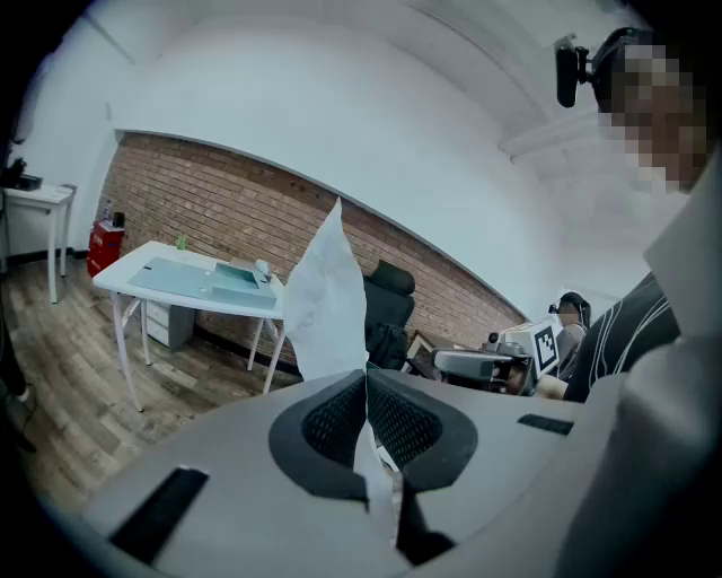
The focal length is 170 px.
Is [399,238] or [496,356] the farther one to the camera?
[399,238]

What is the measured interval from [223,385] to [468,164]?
7.936 ft

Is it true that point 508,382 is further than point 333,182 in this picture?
No

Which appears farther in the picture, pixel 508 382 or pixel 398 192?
pixel 398 192

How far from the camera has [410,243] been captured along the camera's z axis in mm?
1269

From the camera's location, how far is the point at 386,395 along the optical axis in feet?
0.28

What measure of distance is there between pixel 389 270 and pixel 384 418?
3.375 feet

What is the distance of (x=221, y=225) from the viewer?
941mm

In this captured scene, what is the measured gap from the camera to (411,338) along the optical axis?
4.837 feet

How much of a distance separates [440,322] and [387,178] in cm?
129.4

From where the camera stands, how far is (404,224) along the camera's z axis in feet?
3.59

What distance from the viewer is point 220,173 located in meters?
0.85

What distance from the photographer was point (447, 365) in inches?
7.58

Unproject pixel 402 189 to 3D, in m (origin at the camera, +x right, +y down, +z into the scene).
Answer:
(0.266, -0.657, 1.031)

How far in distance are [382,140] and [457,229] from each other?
84.3 centimetres

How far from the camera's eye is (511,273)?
143.5 cm

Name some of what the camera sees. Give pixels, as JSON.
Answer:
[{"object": "sheet", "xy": [325, 299]}]

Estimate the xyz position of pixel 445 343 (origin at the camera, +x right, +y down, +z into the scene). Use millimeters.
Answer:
(728, 500, 1373)
